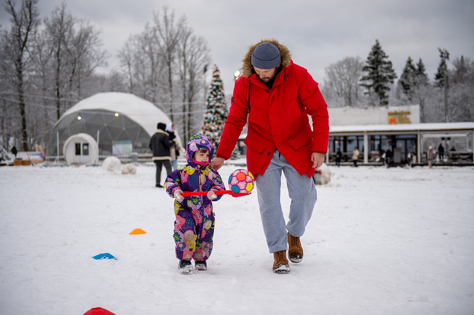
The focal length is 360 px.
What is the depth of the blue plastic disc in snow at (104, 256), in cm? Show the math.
Edges: (92, 257), (116, 257)
Physical size ≈ 21.9 cm
Size in the image = 116 − 92 = 24 px
Depth = focal length × physical size / size in the image = 360 × 21.9 / 24 = 328.5 cm
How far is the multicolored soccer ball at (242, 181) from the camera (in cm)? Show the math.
Edges: (228, 181), (254, 181)
Physical size ≈ 20.8 cm
Size in the image = 254 − 228 = 26 px
Depth = focal length × physical size / size in the image = 360 × 20.8 / 26 = 288.0 cm
